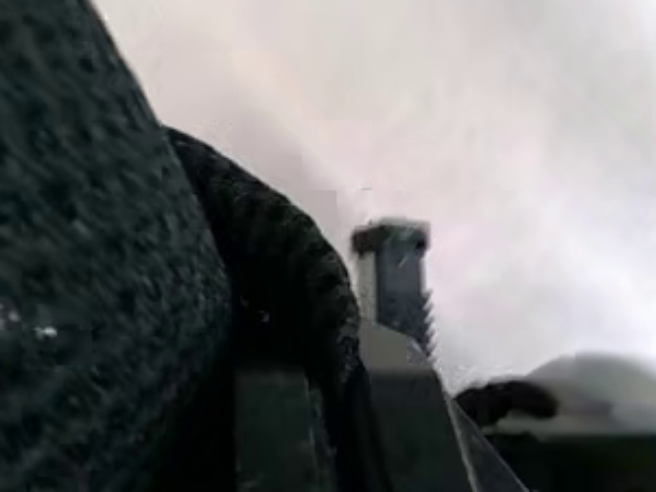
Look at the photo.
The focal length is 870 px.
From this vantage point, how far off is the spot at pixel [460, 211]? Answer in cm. 22.8 cm
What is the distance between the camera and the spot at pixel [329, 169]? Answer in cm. 20.5 cm
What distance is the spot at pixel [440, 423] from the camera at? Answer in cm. 6.9 cm
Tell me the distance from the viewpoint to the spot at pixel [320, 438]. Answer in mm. 68 mm
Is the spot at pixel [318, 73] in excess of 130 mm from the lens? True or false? true
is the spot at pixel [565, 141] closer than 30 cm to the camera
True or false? true
